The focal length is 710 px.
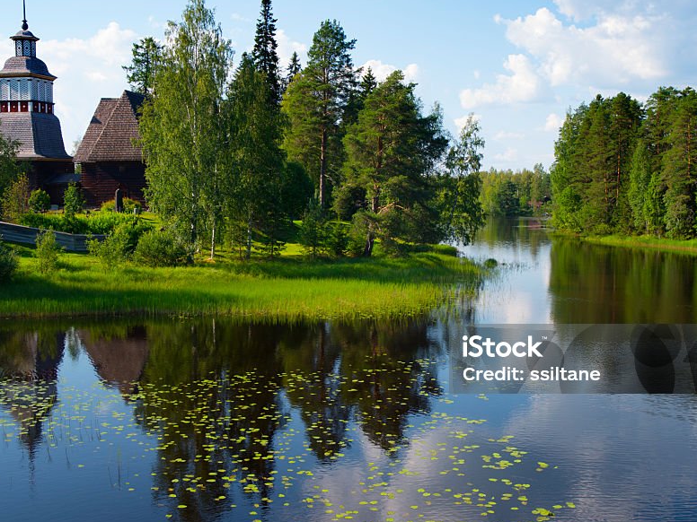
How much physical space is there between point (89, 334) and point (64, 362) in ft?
15.4

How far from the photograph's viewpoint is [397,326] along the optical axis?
30.2m

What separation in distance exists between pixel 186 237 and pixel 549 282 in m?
22.9

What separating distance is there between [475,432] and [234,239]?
28553 mm

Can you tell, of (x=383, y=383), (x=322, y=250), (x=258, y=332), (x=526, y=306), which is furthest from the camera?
(x=322, y=250)

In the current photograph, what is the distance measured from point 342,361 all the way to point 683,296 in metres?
24.6

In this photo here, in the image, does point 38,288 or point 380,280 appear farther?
point 380,280

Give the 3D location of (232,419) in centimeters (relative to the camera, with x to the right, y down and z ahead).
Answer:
(-284, 387, 1746)

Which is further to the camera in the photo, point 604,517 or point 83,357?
point 83,357

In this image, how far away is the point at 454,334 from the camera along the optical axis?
28626mm

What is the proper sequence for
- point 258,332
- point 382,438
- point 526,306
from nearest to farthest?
point 382,438 < point 258,332 < point 526,306

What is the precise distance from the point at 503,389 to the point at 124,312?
728 inches

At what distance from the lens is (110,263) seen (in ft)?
125

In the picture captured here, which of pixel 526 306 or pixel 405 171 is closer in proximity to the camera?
pixel 526 306

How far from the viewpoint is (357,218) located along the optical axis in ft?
157

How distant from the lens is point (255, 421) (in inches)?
682

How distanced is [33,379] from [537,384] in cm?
1507

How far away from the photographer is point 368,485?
13478mm

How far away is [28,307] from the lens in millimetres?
31006

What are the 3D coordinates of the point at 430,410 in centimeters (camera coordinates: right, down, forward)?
(213, 388, 1846)

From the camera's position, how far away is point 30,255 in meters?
40.5

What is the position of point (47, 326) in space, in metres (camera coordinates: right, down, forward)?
(-12.39, 2.71, 29.50)

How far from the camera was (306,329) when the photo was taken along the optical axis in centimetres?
2933
